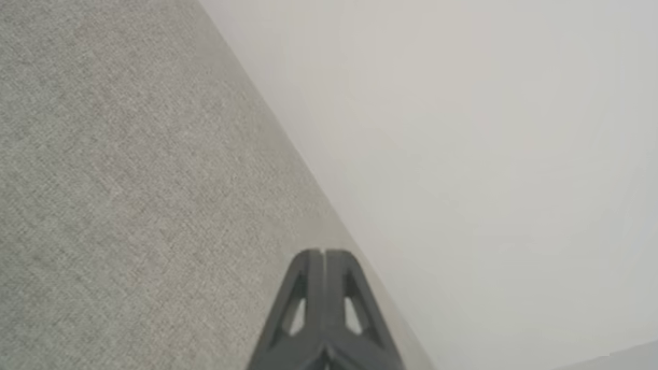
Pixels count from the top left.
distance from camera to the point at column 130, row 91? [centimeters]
About 26.7 centimeters
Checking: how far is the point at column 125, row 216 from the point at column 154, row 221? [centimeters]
About 1.6 centimeters
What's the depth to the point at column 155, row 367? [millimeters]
About 207 millimeters
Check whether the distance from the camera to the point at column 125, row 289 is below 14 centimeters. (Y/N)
N
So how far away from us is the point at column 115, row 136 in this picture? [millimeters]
About 241 millimeters
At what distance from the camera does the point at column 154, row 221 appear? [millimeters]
About 239 millimeters
